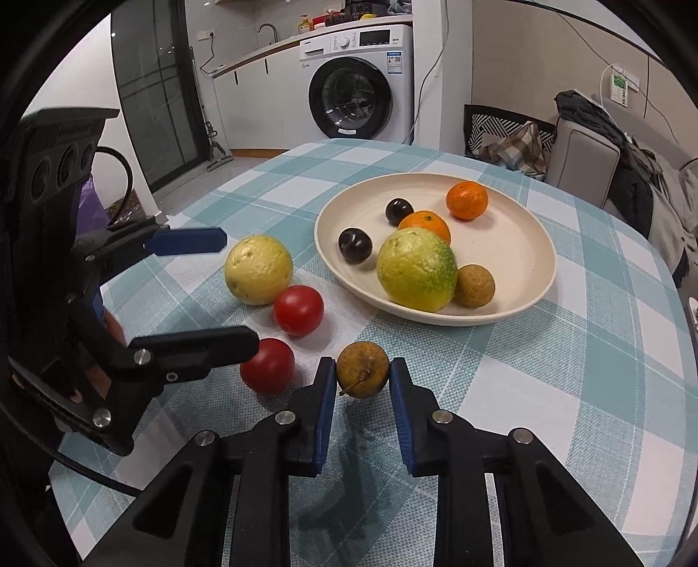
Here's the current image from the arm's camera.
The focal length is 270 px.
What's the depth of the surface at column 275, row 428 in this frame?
7.3 cm
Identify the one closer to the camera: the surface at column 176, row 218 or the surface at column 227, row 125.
the surface at column 176, row 218
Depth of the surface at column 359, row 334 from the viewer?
16.7 cm
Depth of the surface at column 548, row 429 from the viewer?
11.3 cm
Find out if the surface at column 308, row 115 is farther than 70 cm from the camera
yes
